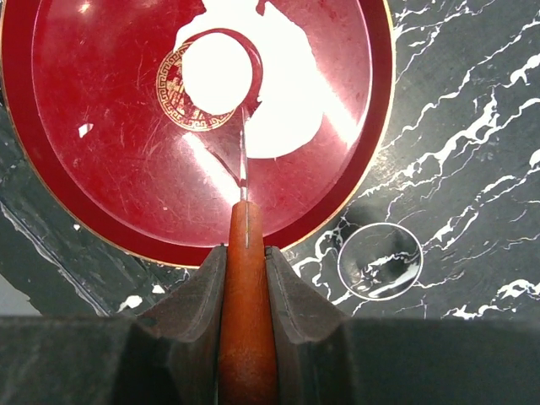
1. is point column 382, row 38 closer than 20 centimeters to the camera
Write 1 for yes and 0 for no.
0
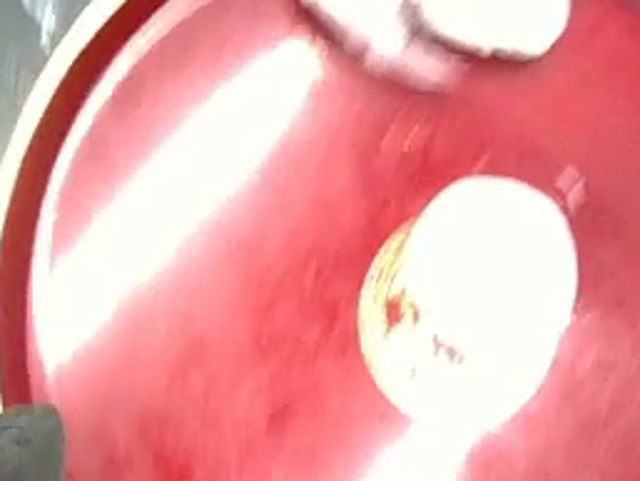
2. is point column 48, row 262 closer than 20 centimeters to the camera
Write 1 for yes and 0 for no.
0
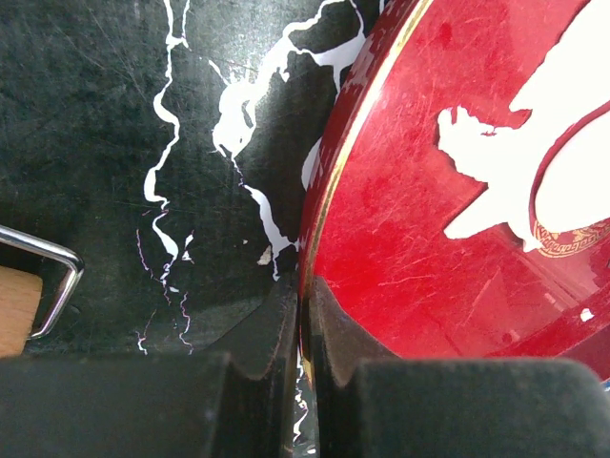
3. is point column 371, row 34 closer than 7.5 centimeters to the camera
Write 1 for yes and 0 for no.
0
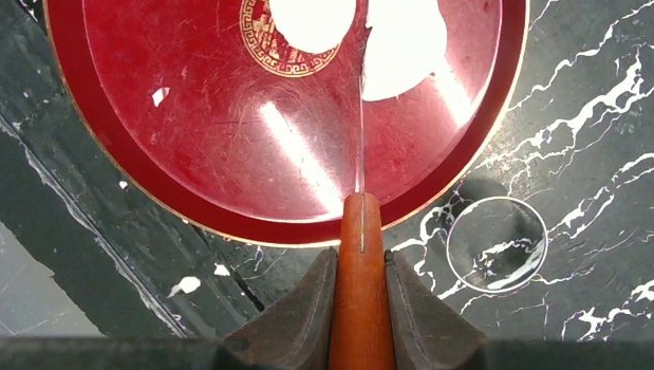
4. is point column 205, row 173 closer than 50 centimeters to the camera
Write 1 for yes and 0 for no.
1
